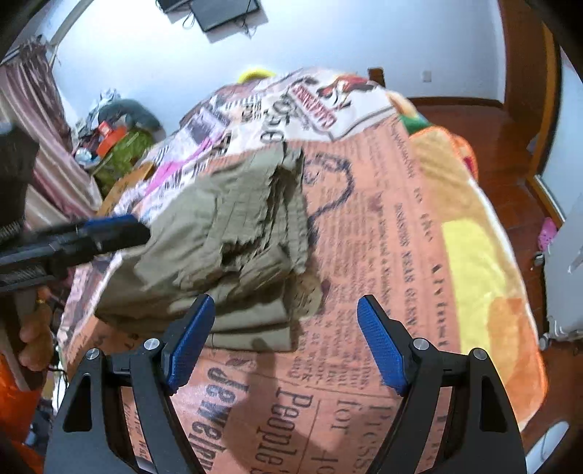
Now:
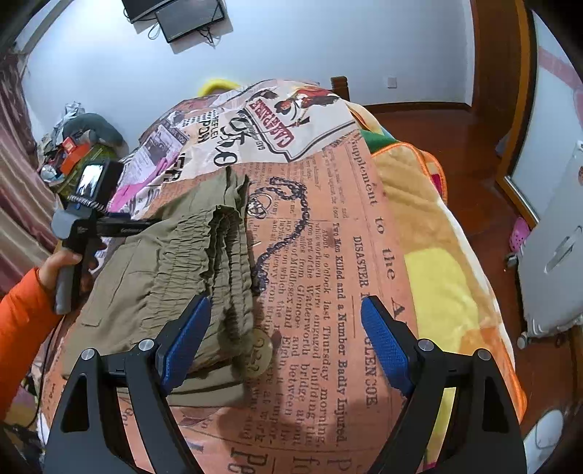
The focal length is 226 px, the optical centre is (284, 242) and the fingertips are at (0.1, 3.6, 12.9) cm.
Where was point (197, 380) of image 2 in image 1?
[249, 315]
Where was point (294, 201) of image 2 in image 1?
[340, 172]
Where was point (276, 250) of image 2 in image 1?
[325, 211]
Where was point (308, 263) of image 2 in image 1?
[354, 223]
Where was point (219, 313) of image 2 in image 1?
[275, 255]
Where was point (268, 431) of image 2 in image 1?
[315, 371]
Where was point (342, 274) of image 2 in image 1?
[385, 234]
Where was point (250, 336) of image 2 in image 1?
[303, 280]
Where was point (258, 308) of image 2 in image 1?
[310, 257]
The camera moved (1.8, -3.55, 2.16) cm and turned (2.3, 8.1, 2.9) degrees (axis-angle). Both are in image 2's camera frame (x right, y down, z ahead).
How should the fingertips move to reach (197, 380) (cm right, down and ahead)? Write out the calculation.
Same point in image 1: (249, 315)
Lens distortion: too large to triangulate
Depth by eye ≈ 13.6 cm
Right of the camera ≈ -6.5 cm
Down from the camera ≈ 10.3 cm
From the fingertips = (right, down, depth) − fingertips = (-6.5, 10.3, 13.6) − (0.1, 3.6, 12.9) = (-6.6, 6.7, 0.7) cm
Between the fingers? no
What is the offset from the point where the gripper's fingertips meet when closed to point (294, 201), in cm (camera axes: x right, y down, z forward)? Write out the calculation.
Same point in image 1: (340, 172)
Lens distortion: too large to triangulate
Depth by eye ≈ 30.3 cm
Right of the camera = (x − centre x) × depth ÷ focal length = (294 − 284) × 30.3 ÷ 226 = 1.3 cm
Down from the camera = (y − centre y) × depth ÷ focal length = (201 − 242) × 30.3 ÷ 226 = -5.5 cm
From the fingertips = (right, down, depth) − fingertips = (1.3, -5.5, 30.3) − (0.1, 3.6, 12.9) = (1.2, -9.1, 17.4) cm
Between the fingers? no
